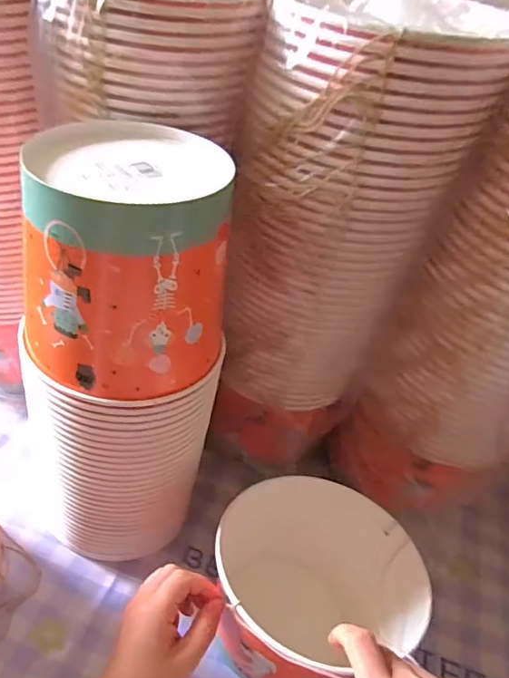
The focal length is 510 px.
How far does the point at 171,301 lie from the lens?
0.32m

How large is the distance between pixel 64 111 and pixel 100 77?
37 millimetres

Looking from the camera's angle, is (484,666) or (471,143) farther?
(484,666)

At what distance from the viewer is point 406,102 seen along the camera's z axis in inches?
14.66

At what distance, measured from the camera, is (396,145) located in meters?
0.39

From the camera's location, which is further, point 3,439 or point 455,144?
point 3,439

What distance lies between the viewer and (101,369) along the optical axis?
1.094 feet

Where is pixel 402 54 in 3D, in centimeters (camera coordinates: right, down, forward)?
(7.7, -15.6, 35.1)

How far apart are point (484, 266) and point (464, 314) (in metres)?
0.04

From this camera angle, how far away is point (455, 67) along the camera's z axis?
370 mm

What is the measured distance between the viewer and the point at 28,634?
0.39 meters

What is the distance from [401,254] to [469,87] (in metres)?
0.12

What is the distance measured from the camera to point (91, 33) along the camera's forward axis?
369 mm

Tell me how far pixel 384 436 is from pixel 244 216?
249 millimetres

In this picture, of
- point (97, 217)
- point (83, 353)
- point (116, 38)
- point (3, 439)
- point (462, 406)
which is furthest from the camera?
point (3, 439)

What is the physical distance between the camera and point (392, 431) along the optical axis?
51.5cm

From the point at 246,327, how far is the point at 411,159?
0.17m

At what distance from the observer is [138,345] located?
1.069 ft

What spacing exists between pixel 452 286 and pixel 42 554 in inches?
17.23

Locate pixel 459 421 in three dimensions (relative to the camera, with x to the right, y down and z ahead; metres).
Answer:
(0.168, 0.079, 0.472)

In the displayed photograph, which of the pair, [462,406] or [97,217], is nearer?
[97,217]

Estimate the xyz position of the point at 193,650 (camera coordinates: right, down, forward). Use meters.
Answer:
(-0.044, 0.229, 0.334)

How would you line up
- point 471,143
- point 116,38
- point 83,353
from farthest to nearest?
point 471,143 > point 116,38 > point 83,353
